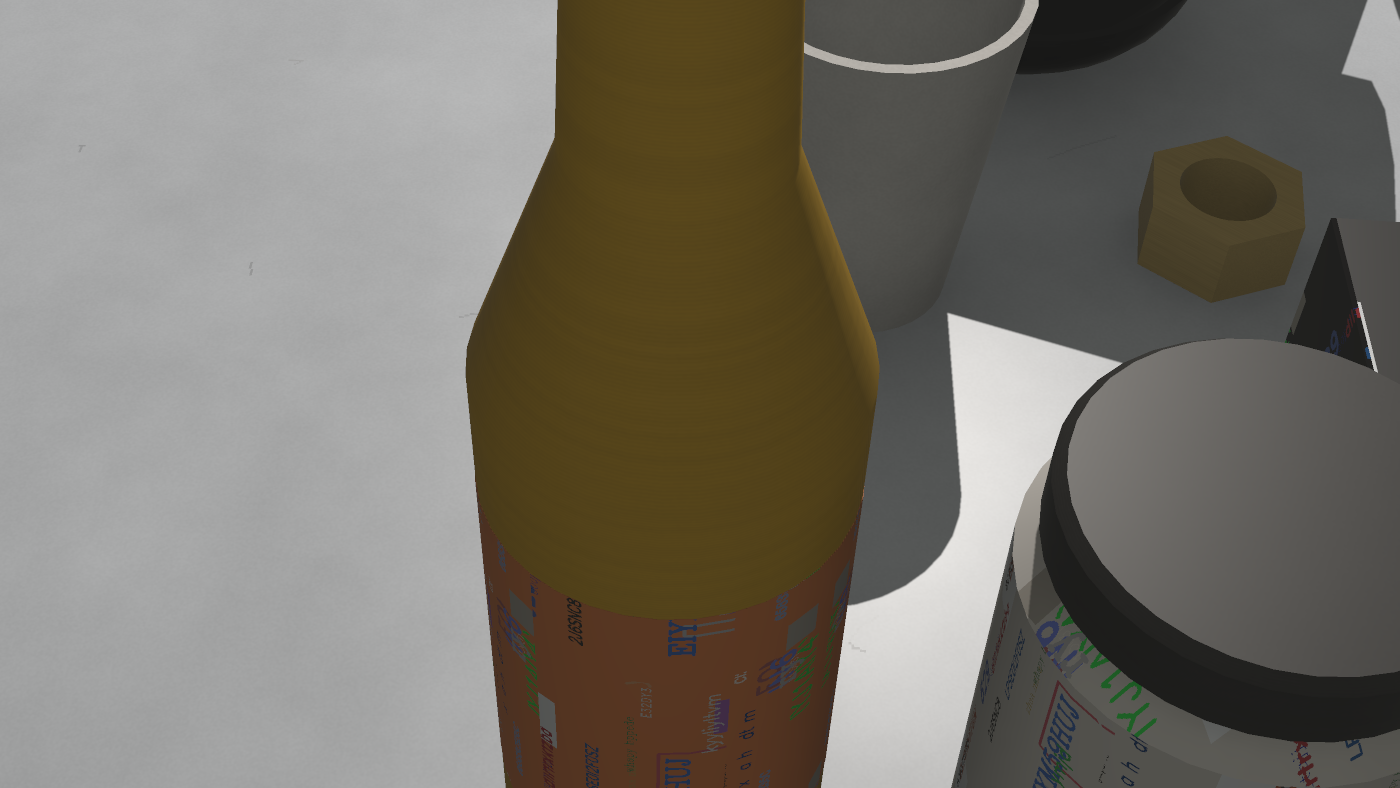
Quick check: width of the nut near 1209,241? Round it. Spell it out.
Four centimetres.
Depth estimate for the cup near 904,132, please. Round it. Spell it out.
Forty-one centimetres.
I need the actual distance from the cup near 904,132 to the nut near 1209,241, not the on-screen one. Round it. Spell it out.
Ten centimetres.
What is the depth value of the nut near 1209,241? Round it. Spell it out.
Forty-six centimetres.
